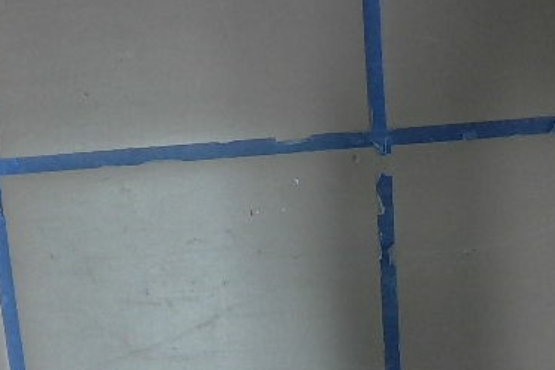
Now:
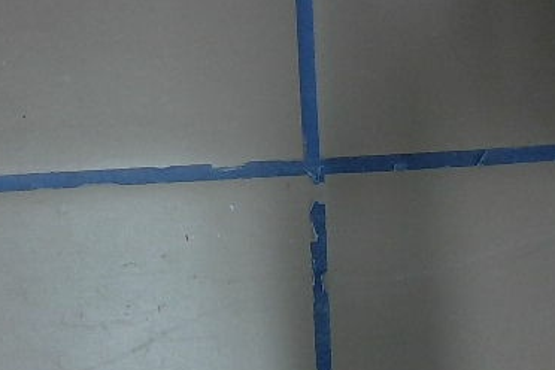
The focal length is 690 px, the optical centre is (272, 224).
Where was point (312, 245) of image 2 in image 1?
[379, 218]
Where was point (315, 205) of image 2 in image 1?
[382, 177]
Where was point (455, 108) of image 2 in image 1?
[526, 74]
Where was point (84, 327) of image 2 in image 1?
[150, 304]
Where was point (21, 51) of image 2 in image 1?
[82, 27]
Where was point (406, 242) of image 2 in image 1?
[475, 213]
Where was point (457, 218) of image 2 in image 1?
[528, 188]
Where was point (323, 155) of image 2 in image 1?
[389, 126]
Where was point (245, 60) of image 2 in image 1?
[308, 30]
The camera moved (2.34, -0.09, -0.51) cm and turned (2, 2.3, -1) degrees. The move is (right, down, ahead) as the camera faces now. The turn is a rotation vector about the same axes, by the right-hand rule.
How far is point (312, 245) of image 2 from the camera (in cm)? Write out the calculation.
In image 1: (379, 218)
Lens distortion: small
Corrected for the turn = (379, 218) rotated by (-2, -2.3, 1) degrees = (351, 244)
Parallax in x = 351 - 312 = 39 px
Pixels from centre = 351 - 272 = 79 px
Depth = (focal length × move right - pixels from centre × move ahead) / parallax = (690 × 2.34 - 79 × (-0.51)) / 39 = (1614.6 - (-40.29)) / 39 = 1654.89 / 39 = 42.4 cm
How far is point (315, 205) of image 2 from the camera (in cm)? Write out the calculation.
In image 1: (382, 177)
Lens distortion: small
Corrected for the turn = (382, 177) rotated by (-2, -2.3, 1) degrees = (354, 203)
Parallax in x = 354 - 315 = 39 px
Pixels from centre = 354 - 272 = 82 px
Depth = (focal length × move right - pixels from centre × move ahead) / parallax = (690 × 2.34 - 82 × (-0.51)) / 39 = (1614.6 - (-41.82)) / 39 = 1656.42 / 39 = 42.5 cm
